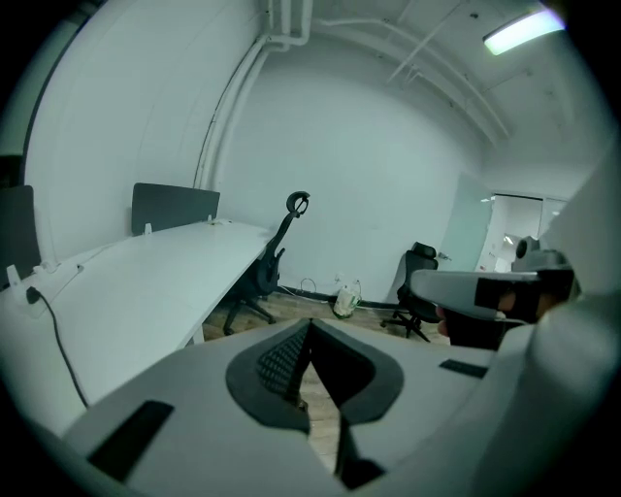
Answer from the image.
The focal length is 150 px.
What's the distance to the surface at <365, 124> from the camera position?
a) 11.6 metres b) 5.5 metres c) 2.6 metres d) 1.3 metres
Answer: d) 1.3 metres
depth of the surface at <391, 157>
a) 1.4 metres b) 0.2 metres c) 0.3 metres d) 0.7 metres
Answer: a) 1.4 metres
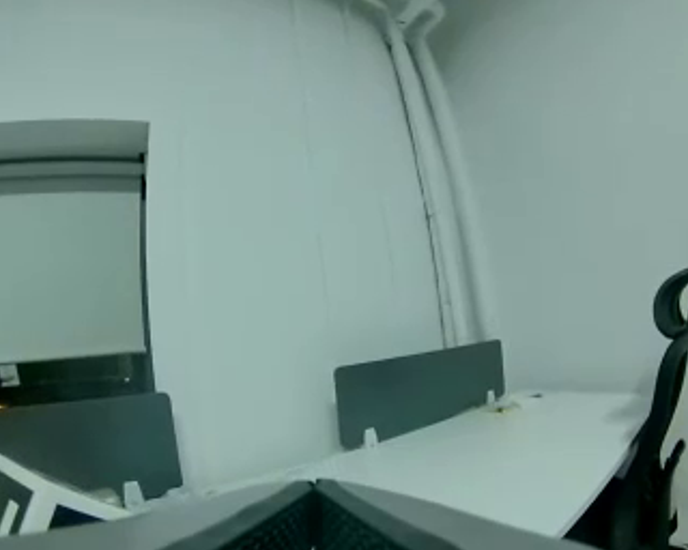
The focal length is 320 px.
What's the distance to the surface at <409, 65> from the camera position?
a) 1.6 metres b) 0.8 metres c) 0.4 metres
Answer: a) 1.6 metres
depth of the surface at <222, 97>
a) 3.0 metres b) 1.0 metres c) 1.7 metres d) 0.6 metres
Answer: b) 1.0 metres
